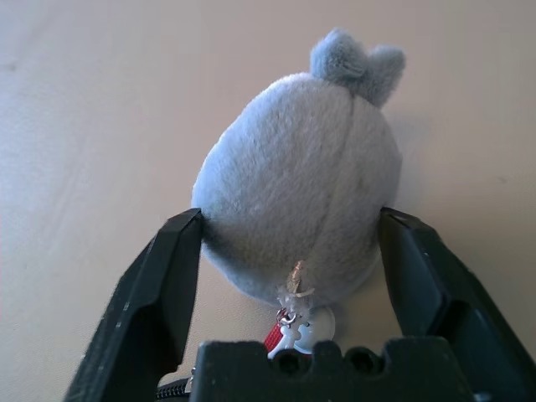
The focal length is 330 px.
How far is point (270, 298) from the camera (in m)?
0.120
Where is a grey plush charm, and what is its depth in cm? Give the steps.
Location: (298, 193)
Endpoints: (259, 299), (345, 34)
Size in the image = √((345 − 259)² + (299 − 34)²) = 279 px
Real size ≈ 9.7 cm
Distance = focal length × real size / size in the image = 330 × 9.7 / 279 = 11.5 cm
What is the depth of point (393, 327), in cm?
12.5
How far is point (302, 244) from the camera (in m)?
0.112
